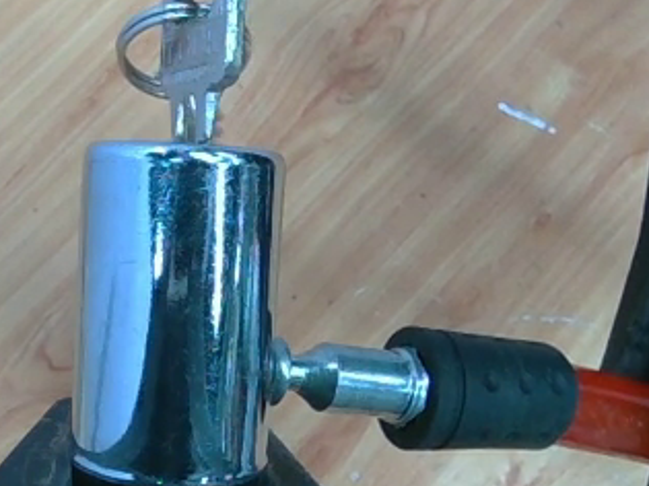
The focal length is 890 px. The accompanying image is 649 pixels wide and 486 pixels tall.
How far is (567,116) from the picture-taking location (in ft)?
1.345

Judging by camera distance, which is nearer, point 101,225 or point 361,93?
point 101,225

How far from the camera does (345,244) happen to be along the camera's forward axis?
37.6 centimetres

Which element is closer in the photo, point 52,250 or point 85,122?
point 52,250

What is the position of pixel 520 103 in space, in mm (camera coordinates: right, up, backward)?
(82, 59, -410)

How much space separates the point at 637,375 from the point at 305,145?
0.254m

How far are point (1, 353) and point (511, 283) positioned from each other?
209 millimetres

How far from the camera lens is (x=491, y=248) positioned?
15.08 inches

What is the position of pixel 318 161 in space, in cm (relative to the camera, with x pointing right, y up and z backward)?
(-0.4, 3.4, -38.9)

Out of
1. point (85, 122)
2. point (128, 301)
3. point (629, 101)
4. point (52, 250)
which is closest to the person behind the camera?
point (128, 301)

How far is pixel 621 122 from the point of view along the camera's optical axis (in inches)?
16.20

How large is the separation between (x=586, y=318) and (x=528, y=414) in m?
0.256

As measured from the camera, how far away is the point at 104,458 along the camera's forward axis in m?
0.105

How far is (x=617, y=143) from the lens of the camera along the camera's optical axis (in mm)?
408

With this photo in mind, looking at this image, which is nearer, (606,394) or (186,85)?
(186,85)

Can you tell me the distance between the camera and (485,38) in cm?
42.1

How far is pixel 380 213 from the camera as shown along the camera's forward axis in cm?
38.3

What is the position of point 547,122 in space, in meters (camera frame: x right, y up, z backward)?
(0.093, 0.050, -0.408)

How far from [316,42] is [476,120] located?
0.078 meters

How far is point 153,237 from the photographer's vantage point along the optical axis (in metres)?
0.104

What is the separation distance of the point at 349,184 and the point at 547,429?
0.259 meters

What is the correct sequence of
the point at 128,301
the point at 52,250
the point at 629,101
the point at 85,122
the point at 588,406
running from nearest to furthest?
the point at 128,301, the point at 588,406, the point at 52,250, the point at 85,122, the point at 629,101

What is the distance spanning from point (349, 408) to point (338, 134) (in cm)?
28.1
